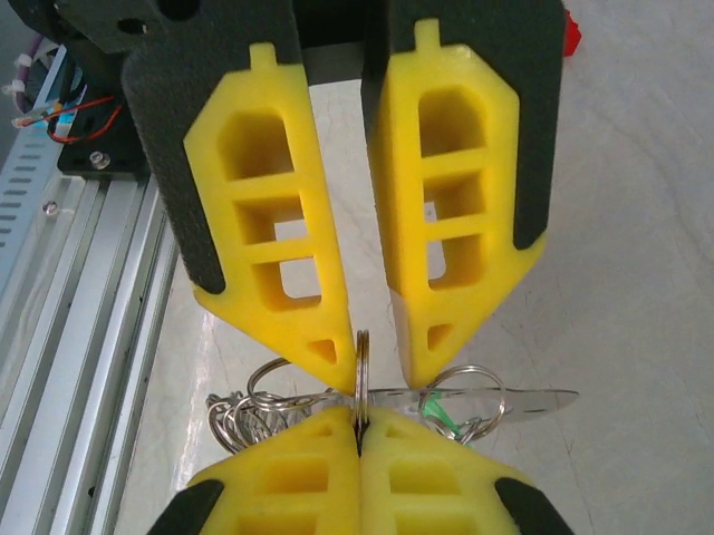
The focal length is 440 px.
[request] Please report the distance between the lens and the point at column 471, row 404. [mm] Return JSON.
[reply] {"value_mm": 256}
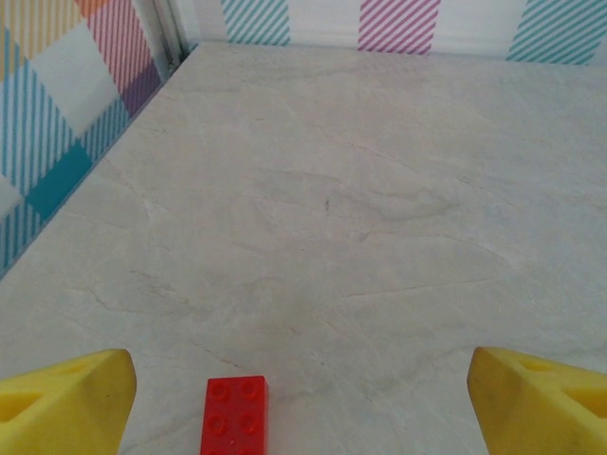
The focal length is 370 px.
[request] Please report the distance between the lens and the point at column 241, row 390. [mm] Return JSON.
[reply] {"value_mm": 193}
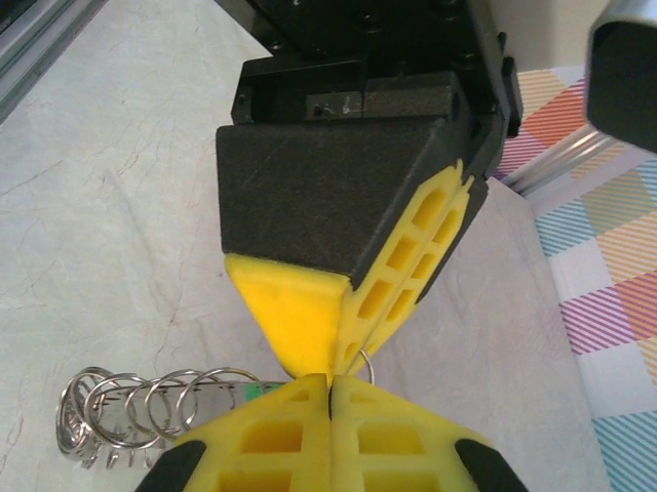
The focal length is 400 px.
[request] Please report the distance between the lens and the point at column 368, row 404. [mm] Return JSON.
[reply] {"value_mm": 76}
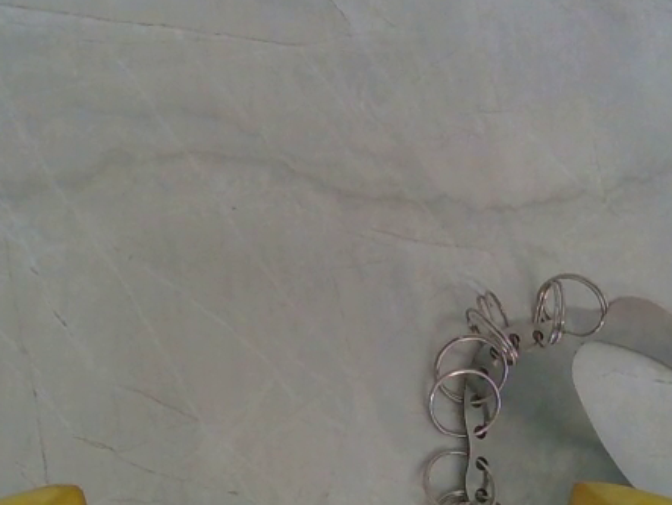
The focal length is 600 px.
[request] Please report the distance between the lens and the point at column 528, row 385. [mm] Return JSON.
[reply] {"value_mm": 201}
